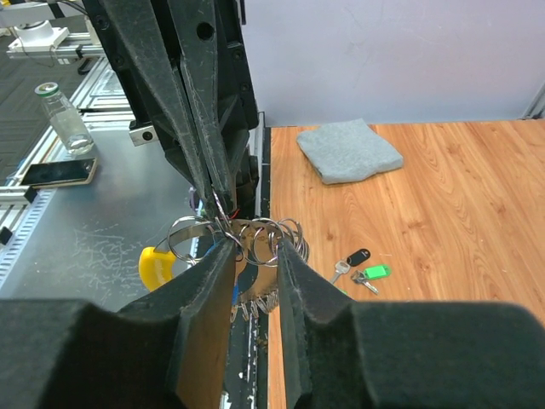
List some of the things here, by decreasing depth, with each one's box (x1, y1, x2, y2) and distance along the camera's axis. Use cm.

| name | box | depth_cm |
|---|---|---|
| black smartphone | [20, 158, 97, 188] | 76.6 |
| glass bottle | [35, 82, 94, 156] | 76.3 |
| folded gray cloth | [297, 119, 403, 184] | 75.3 |
| black key tag | [347, 249, 370, 267] | 59.8 |
| silver key | [330, 261, 351, 285] | 58.6 |
| green key tag | [364, 265, 391, 280] | 57.7 |

